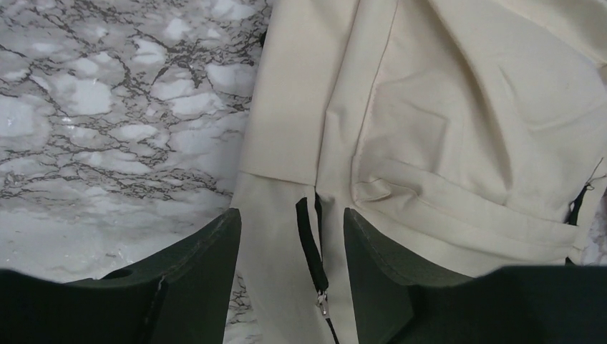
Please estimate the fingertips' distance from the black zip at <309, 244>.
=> 2.2 centimetres
